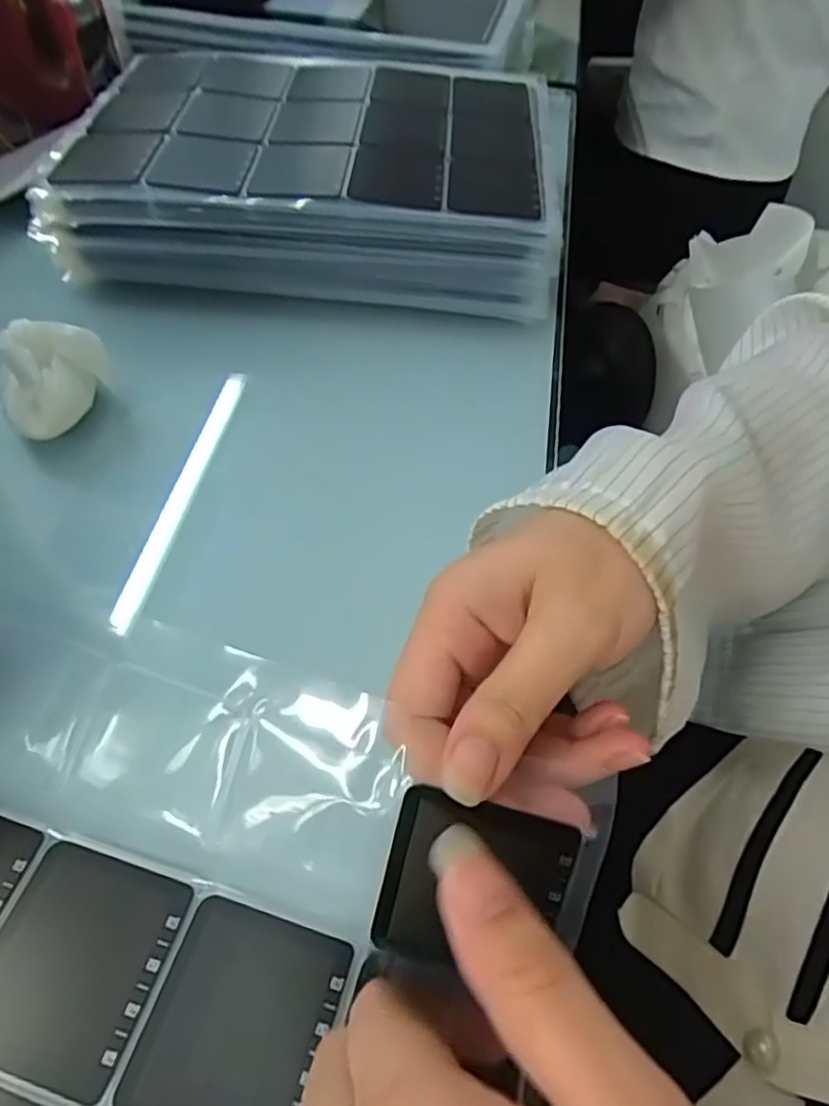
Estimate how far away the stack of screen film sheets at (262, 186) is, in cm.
42.4
